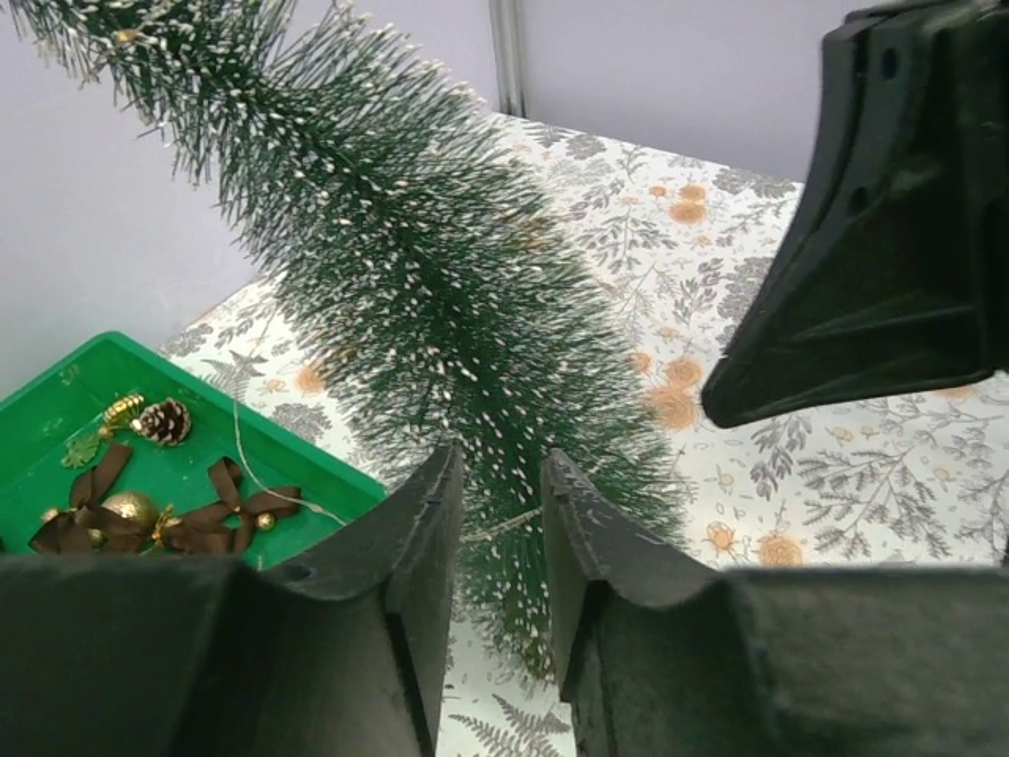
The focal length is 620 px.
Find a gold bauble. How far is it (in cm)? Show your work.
Pixel: (131, 505)
Edges: (113, 495), (158, 519)
Size in the image = sqrt((158 - 113)^2 + (519 - 495)^2) = 51 px
Actual size ≈ 3.7 cm
Distance = focal length * actual size / size in the image = 620 * 3.7 / 51 = 45.0 cm
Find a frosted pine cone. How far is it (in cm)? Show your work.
Pixel: (166, 421)
Edges: (149, 438), (185, 405)
Size in the image = sqrt((185 - 149)^2 + (438 - 405)^2) = 49 px
Actual size ≈ 3.8 cm
Distance = focal length * actual size / size in the image = 620 * 3.8 / 49 = 48.1 cm
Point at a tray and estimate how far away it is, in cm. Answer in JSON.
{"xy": [60, 406], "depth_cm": 53.2}
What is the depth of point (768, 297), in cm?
18.9
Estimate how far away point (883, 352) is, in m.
0.19
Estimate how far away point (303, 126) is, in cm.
15.3
